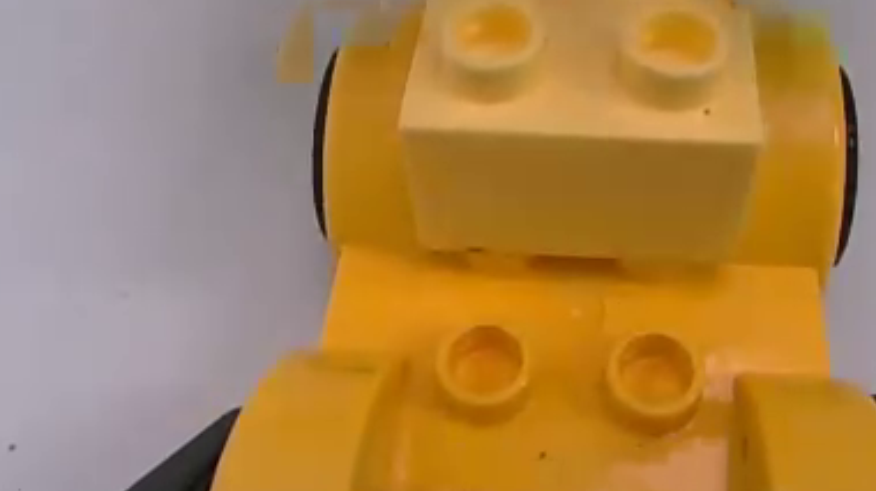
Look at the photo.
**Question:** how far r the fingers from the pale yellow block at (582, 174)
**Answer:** ~1.3 in

